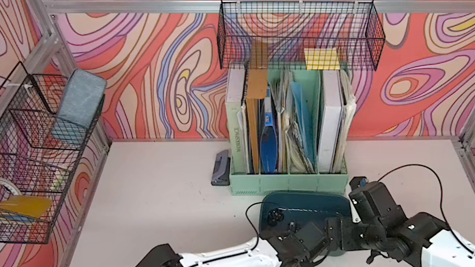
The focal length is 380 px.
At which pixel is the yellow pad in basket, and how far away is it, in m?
(27, 206), 0.682 m
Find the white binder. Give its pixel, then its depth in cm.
(330, 102), 93.8 cm
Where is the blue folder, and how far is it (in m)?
(269, 146), 1.023 m
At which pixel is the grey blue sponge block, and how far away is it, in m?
(82, 98), 0.822 m
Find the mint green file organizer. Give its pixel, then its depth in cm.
(292, 141), 96.5 cm
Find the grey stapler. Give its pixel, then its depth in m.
(221, 176), 1.084 m
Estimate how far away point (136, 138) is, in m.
1.259
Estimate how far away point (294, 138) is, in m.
0.959
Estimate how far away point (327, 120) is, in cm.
97.0
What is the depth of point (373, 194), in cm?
64.0
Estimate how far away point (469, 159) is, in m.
1.235
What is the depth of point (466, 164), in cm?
119.3
